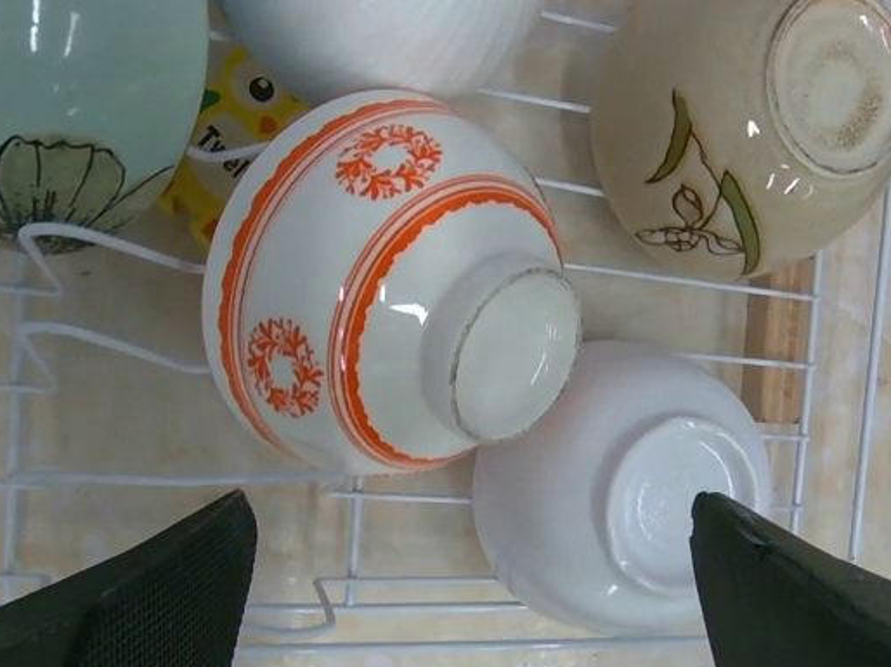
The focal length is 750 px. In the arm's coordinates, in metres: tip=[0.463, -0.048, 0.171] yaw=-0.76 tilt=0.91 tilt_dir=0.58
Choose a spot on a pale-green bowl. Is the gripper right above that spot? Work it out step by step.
Pale-green bowl: at (4, 85)
Spot straight below the gripper: (404, 484)
Gap right in the picture ≈ -0.094 m
Gap up in the picture ≈ 0.090 m
Picture right, in the arm's axes = (cos(yaw), sin(yaw)) = (cos(-0.76), sin(-0.76)) = (0.725, -0.689)
Picture up, in the arm's axes = (-sin(yaw), cos(yaw)) = (0.689, 0.725)
Move = gap right × picture right + gap up × picture up = -0.094 × (0.725, -0.689) + 0.090 × (0.689, 0.725) = (-0.006, 0.130) m
New position = tip + move = (0.463, -0.048) + (-0.006, 0.130) = (0.457, 0.082) m
Distance to move = √((-0.006)² + 0.130²) = 0.130 m
Lined up (within 0.02 m)? 0.130 ≥ 0.02, so no
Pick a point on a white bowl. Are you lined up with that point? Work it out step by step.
White bowl: at (621, 487)
Spot straight below the gripper: (404, 484)
Gap right in the picture ≈ 0.069 m
Gap up in the picture ≈ -0.002 m
Picture right, in the arm's axes = (cos(yaw), sin(yaw)) = (cos(-0.76), sin(-0.76)) = (0.725, -0.689)
Picture up, in the arm's axes = (-sin(yaw), cos(yaw)) = (0.689, 0.725)
Move = gap right × picture right + gap up × picture up = 0.069 × (0.725, -0.689) + (-0.002) × (0.689, 0.725) = (0.049, -0.049) m
New position = tip + move = (0.463, -0.048) + (0.049, -0.049) = (0.512, -0.097) m
Distance to move = √(0.049² + (-0.049)²) = 0.069 m
Lined up (within 0.02 m)? 0.069 ≥ 0.02, so no
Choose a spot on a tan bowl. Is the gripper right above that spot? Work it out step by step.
Tan bowl: at (751, 132)
Spot straight below the gripper: (404, 484)
Gap right in the picture ≈ 0.110 m
Gap up in the picture ≈ 0.111 m
Picture right, in the arm's axes = (cos(yaw), sin(yaw)) = (cos(-0.76), sin(-0.76)) = (0.725, -0.689)
Picture up, in the arm's axes = (-sin(yaw), cos(yaw)) = (0.689, 0.725)
Move = gap right × picture right + gap up × picture up = 0.110 × (0.725, -0.689) + 0.111 × (0.689, 0.725) = (0.156, 0.005) m
New position = tip + move = (0.463, -0.048) + (0.156, 0.005) = (0.619, -0.043) m
Distance to move = √(0.156² + 0.005²) = 0.156 m
Lined up (within 0.02 m)? 0.156 ≥ 0.02, so no
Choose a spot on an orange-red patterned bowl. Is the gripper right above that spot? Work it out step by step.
Orange-red patterned bowl: at (377, 284)
Spot straight below the gripper: (404, 484)
Gap right in the picture ≈ -0.014 m
Gap up in the picture ≈ 0.050 m
Picture right, in the arm's axes = (cos(yaw), sin(yaw)) = (cos(-0.76), sin(-0.76)) = (0.725, -0.689)
Picture up, in the arm's axes = (-sin(yaw), cos(yaw)) = (0.689, 0.725)
Move = gap right × picture right + gap up × picture up = -0.014 × (0.725, -0.689) + 0.050 × (0.689, 0.725) = (0.024, 0.046) m
New position = tip + move = (0.463, -0.048) + (0.024, 0.046) = (0.487, -0.002) m
Distance to move = √(0.024² + 0.046²) = 0.052 m
Lined up (within 0.02 m)? 0.052 ≥ 0.02, so no
